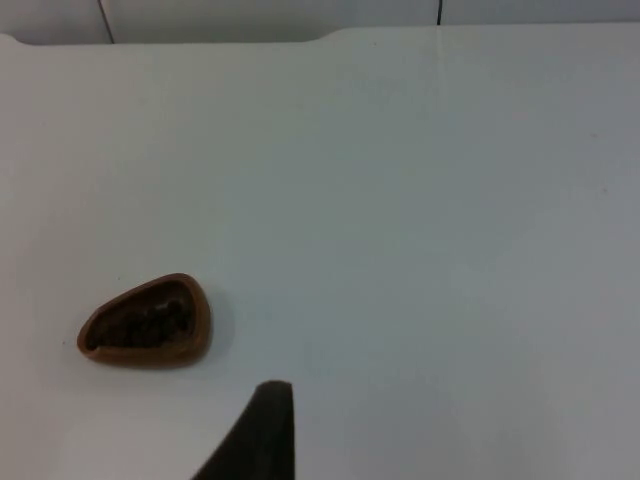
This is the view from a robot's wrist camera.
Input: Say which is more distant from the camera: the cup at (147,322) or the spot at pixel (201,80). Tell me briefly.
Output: It would be the spot at pixel (201,80).
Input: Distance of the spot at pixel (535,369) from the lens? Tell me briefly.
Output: Close to 42.6cm.
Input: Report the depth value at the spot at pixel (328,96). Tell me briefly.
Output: Maybe 64.2cm.
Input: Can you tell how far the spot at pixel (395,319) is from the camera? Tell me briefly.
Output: It's about 45.9cm away.
